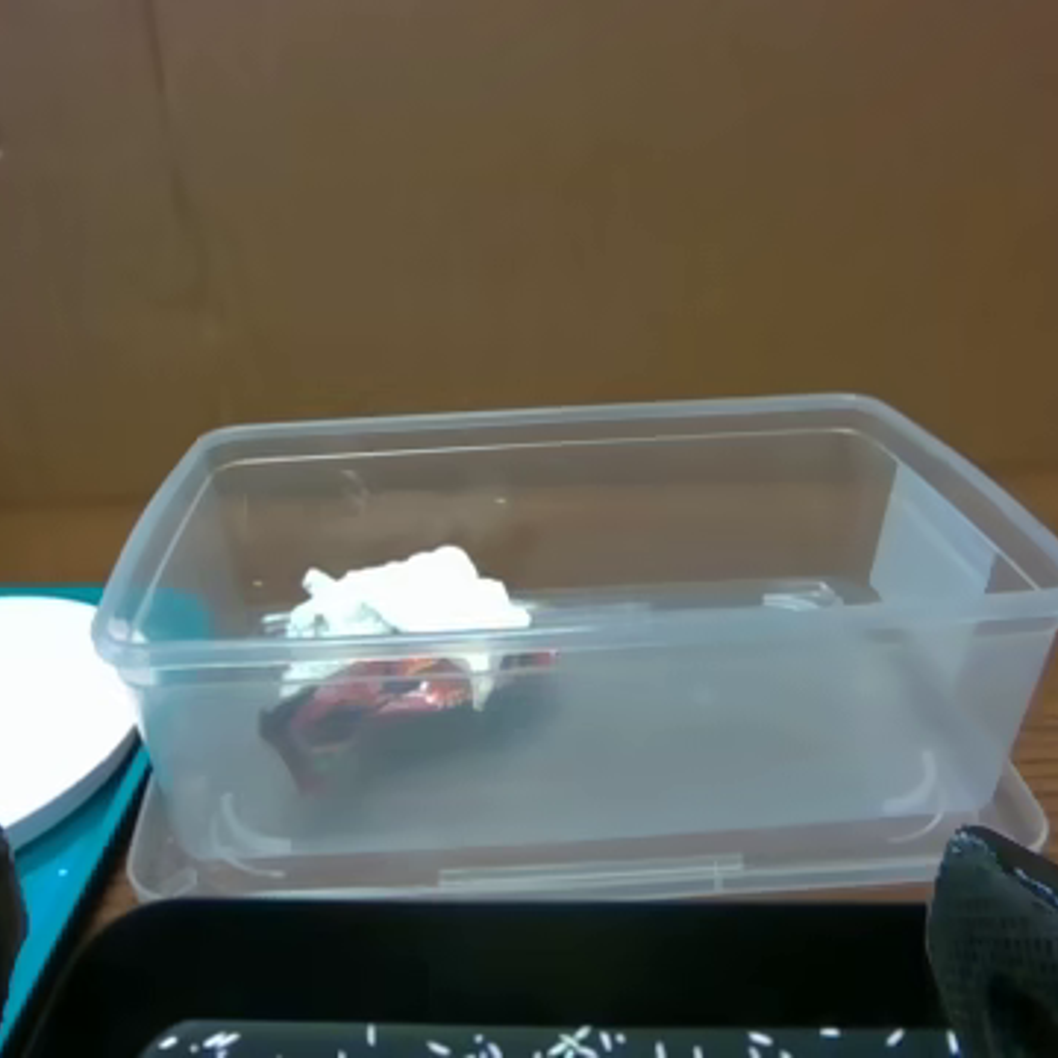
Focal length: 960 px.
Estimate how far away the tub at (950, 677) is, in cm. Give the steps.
Real size: about 28.2 cm
Opposite edges: (123, 670), (1056, 633)
Size in the image = sqrt((1056 - 123)^2 + (670 - 633)^2) = 934 px
Depth = focal length * real size / size in the image = 960 * 28.2 / 934 = 29.0 cm
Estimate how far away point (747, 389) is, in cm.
60.3
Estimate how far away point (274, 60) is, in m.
0.517
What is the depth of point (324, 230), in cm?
55.8
